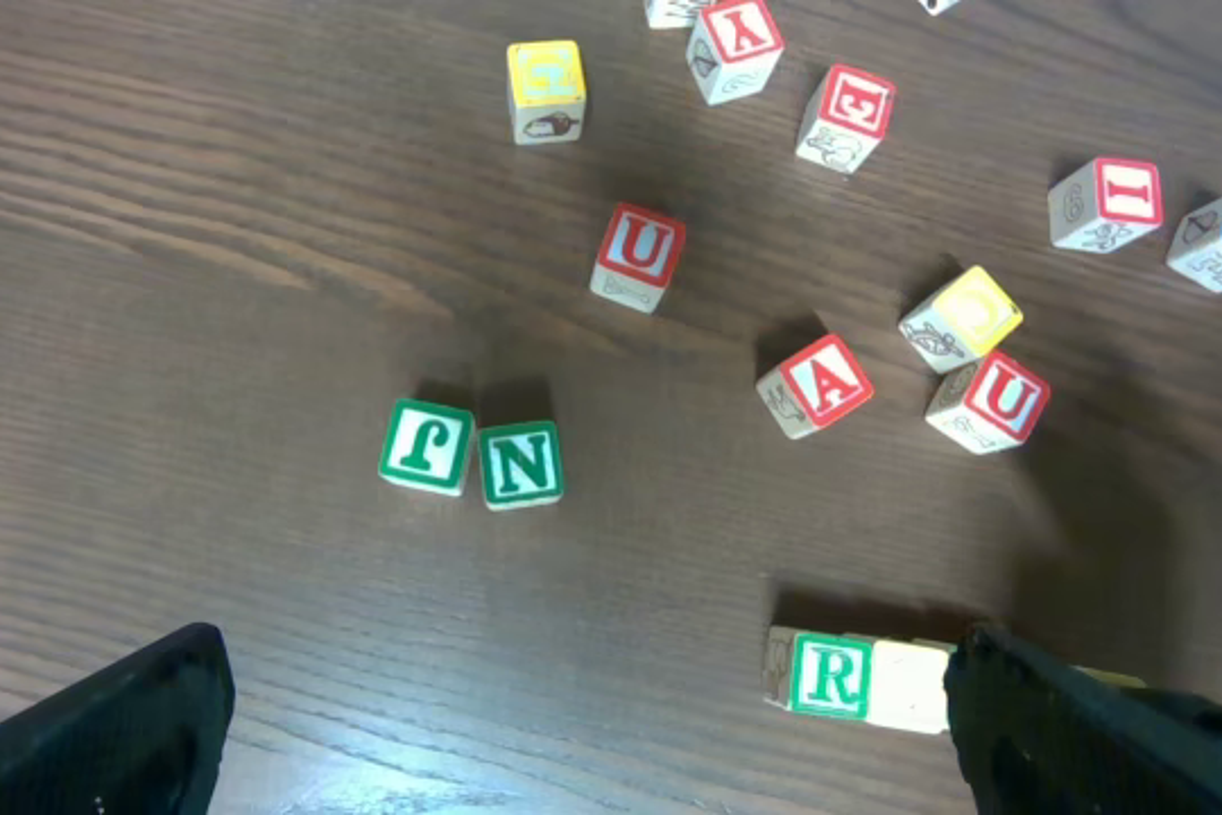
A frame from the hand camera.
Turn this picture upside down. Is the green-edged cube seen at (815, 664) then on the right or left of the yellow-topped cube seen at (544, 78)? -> Left
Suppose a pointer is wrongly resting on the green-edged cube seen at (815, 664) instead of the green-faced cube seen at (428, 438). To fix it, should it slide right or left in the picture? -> Left
